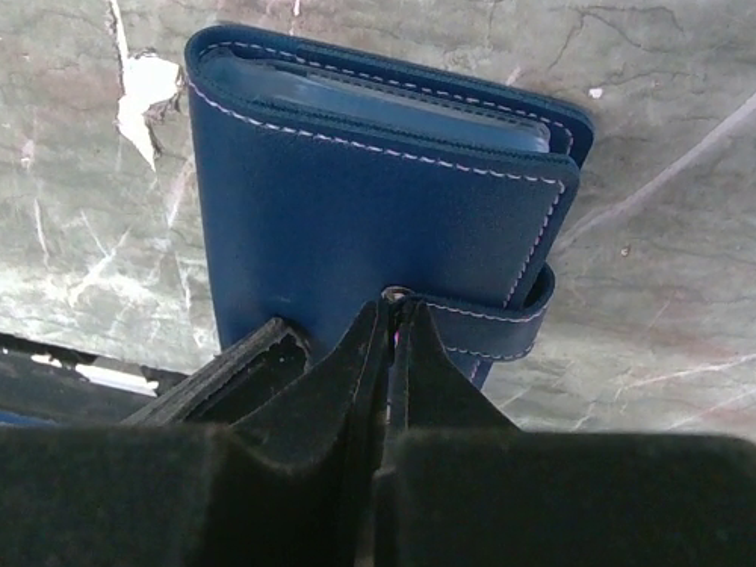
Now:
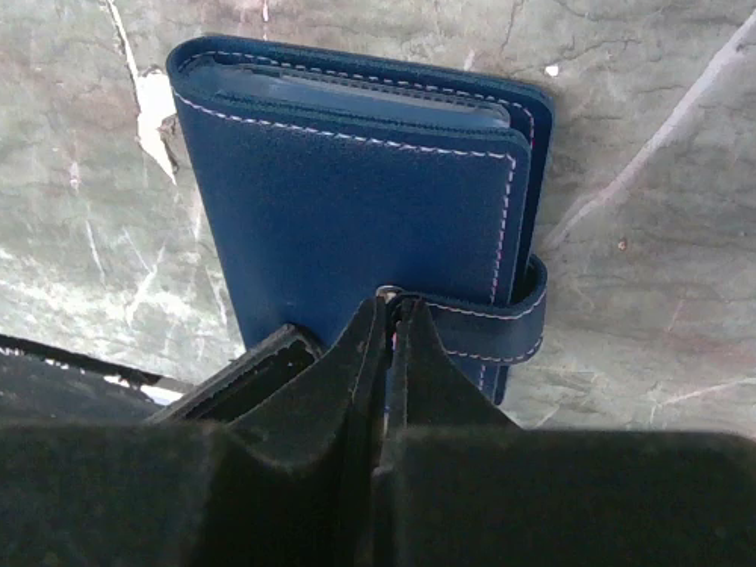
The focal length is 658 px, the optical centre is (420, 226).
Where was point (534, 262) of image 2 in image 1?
[545, 269]
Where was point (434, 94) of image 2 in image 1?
[475, 107]
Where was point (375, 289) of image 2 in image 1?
[381, 290]
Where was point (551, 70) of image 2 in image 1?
[594, 92]
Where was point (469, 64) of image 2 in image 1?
[512, 79]
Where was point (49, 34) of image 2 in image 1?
[18, 1]
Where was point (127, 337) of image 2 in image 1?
[67, 318]
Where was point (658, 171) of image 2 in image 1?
[675, 190]
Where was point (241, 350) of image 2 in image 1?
[205, 335]
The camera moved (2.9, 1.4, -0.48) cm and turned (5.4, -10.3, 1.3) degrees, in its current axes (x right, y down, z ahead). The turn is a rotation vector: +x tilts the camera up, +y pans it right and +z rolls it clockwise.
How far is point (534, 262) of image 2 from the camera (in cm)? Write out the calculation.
In image 1: (545, 269)
Lens distortion: small
Without the rotation = (545, 269) rotated by (-5.4, 10.3, -1.3) degrees = (677, 332)
Disparity in x = 677 - 534 = 143 px
Pixels from centre = 677 - 420 = 257 px
Depth = (focal length * move right - pixels from centre * move ahead) / disparity = (658 * 2.9 - 257 * (-0.48)) / 143 = (1908.2 - (-123.36)) / 143 = 2031.56 / 143 = 14.2 cm
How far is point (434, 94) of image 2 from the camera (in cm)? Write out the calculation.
In image 1: (475, 107)
Lens distortion: small
Without the rotation = (475, 107) rotated by (-5.4, 10.3, -1.3) degrees = (594, 165)
Disparity in x = 594 - 434 = 160 px
Pixels from centre = 594 - 420 = 174 px
Depth = (focal length * move right - pixels from centre * move ahead) / disparity = (658 * 2.9 - 174 * (-0.48)) / 160 = (1908.2 - (-83.52)) / 160 = 1991.72 / 160 = 12.4 cm
